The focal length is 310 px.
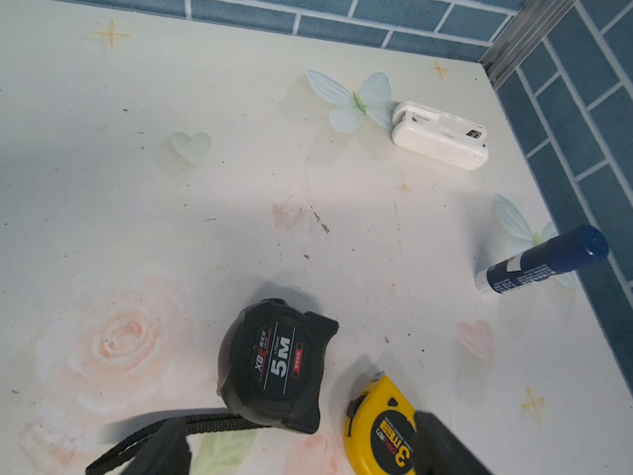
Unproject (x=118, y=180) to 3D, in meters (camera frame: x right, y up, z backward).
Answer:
(-0.159, 0.042, -0.239)

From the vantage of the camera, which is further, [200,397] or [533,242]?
[533,242]

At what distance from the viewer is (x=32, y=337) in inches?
7.16

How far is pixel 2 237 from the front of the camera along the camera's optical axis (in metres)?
0.20

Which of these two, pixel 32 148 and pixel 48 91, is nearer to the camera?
pixel 32 148

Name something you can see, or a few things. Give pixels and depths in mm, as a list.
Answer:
- blue tube (545, 261): 250 mm
- yellow tape measure (377, 438): 199 mm
- white case (440, 136): 335 mm

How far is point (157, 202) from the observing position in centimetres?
24.2

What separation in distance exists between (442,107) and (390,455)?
35.9 centimetres

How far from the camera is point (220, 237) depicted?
24.7 cm

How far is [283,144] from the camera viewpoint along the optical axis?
304mm

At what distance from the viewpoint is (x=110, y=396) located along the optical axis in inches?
7.22

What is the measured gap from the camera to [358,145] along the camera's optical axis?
13.15 inches

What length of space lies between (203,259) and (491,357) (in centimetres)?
26.0

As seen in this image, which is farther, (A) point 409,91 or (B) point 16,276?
(A) point 409,91

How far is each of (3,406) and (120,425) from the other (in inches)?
2.60

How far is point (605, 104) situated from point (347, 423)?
0.44 metres

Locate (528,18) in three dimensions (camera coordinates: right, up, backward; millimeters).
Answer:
(273, 266, -439)

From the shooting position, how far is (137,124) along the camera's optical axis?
263 millimetres
